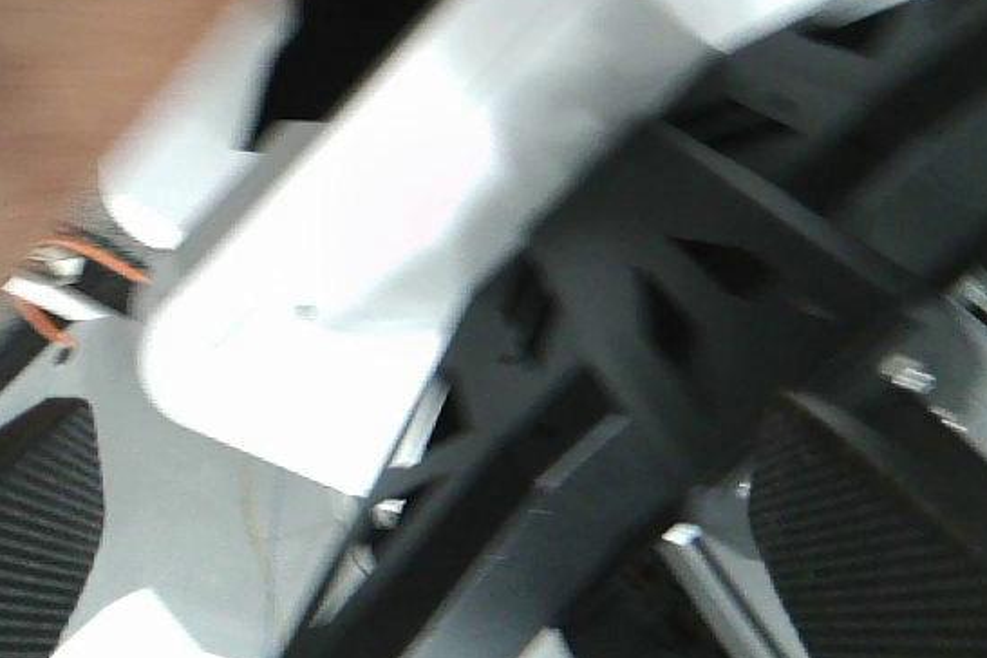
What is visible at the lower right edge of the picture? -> A black ribbed gripper finger
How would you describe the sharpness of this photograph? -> The photograph is noticeably blurred, particularly across the central objects.
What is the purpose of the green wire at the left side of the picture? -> The wire there is orange, not green; its purpose is unclear.
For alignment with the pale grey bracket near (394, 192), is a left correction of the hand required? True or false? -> true
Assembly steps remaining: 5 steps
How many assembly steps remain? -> There are 5 assembly steps remaining.
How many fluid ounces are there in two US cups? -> Two US cups contain 16 US fluid ounces.
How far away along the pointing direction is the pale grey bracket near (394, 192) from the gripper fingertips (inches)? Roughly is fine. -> approximately 13 inches
